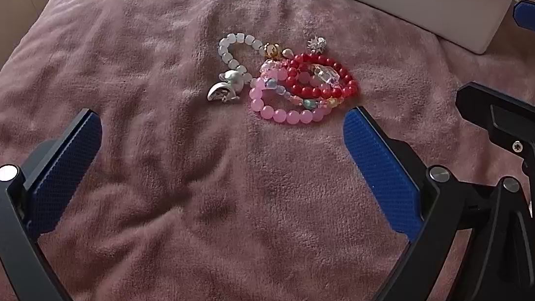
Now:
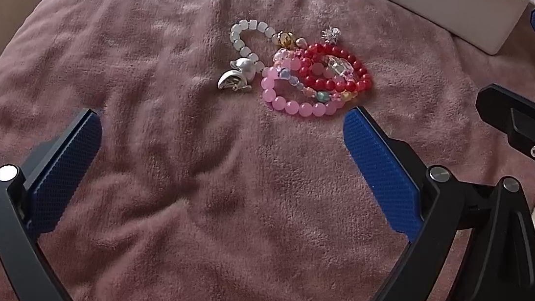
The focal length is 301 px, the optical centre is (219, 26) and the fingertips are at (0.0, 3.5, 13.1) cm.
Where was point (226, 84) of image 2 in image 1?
[215, 96]
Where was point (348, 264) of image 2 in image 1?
[341, 265]
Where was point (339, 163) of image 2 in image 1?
[327, 167]
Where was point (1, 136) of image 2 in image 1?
[1, 152]
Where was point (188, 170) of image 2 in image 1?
[180, 178]
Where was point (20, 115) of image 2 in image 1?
[19, 131]
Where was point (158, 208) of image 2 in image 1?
[153, 216]
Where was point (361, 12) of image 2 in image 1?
[346, 20]
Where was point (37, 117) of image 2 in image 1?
[36, 133]
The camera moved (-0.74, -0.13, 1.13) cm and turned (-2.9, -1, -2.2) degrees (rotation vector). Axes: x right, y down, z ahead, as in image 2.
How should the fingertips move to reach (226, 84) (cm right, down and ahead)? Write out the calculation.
Match in image 1: (215, 96)
Lens distortion: small
With the camera's turn undone = (215, 96) rotated by (2.9, 1, 2.2) degrees = (218, 80)
Shift in x = 218 - 226 = -8 px, too small to triangulate
Estimated depth ≈ 26.5 cm
Right of the camera = (x - centre x) × depth / focal length = (226 - 219) × 26.5 / 301 = 0.6 cm
Down from the camera = (y - centre y) × depth / focal length = (84 - 26) × 26.5 / 301 = 5.1 cm
Offset = (right, down, depth) - fingertips = (0.6, 5.1, 26.5) - (0.0, 3.5, 13.1) = (0.6, 1.6, 13.4) cm
Between the fingers? no
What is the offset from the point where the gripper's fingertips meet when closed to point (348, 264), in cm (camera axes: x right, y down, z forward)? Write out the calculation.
Match in image 1: (341, 265)
Lens distortion: too large to triangulate
Estimated depth ≈ 14.2 cm
Right of the camera ≈ 8.8 cm
Down from the camera ≈ 16.2 cm
Offset = (right, down, depth) - fingertips = (8.8, 16.2, 14.2) - (0.0, 3.5, 13.1) = (8.8, 12.7, 1.1) cm
Between the fingers? no
